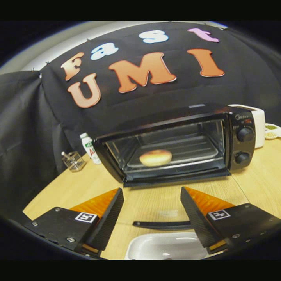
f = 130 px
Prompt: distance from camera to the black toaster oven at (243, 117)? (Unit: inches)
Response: The depth is 7.0 inches.

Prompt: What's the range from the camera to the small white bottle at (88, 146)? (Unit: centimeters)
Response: Looks like 63.7 centimeters.

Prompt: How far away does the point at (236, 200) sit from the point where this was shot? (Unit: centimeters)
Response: Looks like 17.0 centimeters.

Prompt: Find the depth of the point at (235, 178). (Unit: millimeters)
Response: The camera is 226 millimeters from the point at (235, 178).

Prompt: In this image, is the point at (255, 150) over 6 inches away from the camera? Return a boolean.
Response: true

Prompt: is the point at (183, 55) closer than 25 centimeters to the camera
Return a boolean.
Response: false

